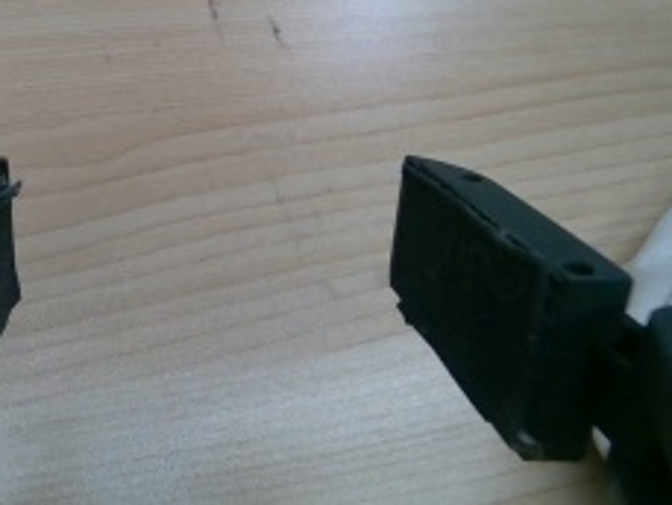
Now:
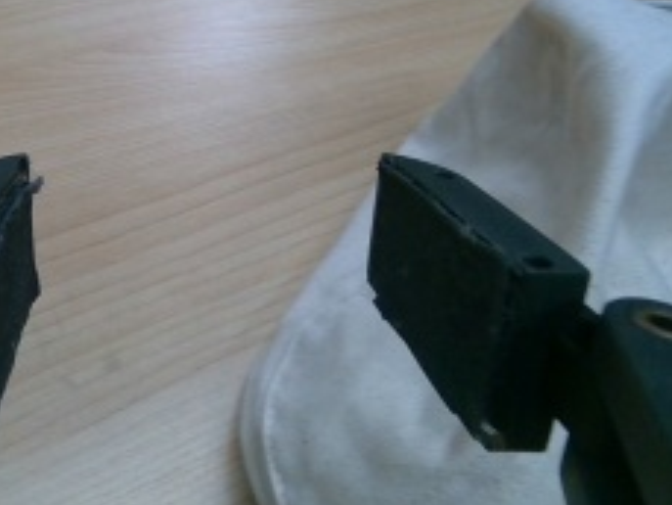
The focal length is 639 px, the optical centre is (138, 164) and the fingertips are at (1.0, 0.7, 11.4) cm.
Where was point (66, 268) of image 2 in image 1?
[321, 156]
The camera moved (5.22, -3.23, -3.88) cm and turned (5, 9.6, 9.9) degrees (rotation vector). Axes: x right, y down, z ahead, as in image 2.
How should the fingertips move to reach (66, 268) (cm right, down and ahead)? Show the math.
In image 1: (321, 156)
Lens distortion: small
Corrected for the turn = (321, 156) rotated by (-5, -9.6, -9.9) degrees = (211, 190)
Parallax in x = 211 - 66 = 145 px
Pixels from centre = 211 - 138 = 73 px
Depth = (focal length * move right - pixels from centre * move ahead) / parallax = (639 * 5.22 - 73 * (-3.88)) / 145 = (3335.58 - (-283.24)) / 145 = 3618.82 / 145 = 25.0 cm
Right of the camera = (x - centre x) * depth / focal length = (66 - 138) * 25.0 / 639 = -2.8 cm
Down from the camera = (y - centre y) * depth / focal length = (268 - 164) * 25.0 / 639 = 4.1 cm
From the fingertips = (right, down, depth) - fingertips = (-2.8, 4.1, 25.0) - (1.0, 0.7, 11.4) = (-3.8, 3.4, 13.6) cm
Is that point where the fingertips would close? no
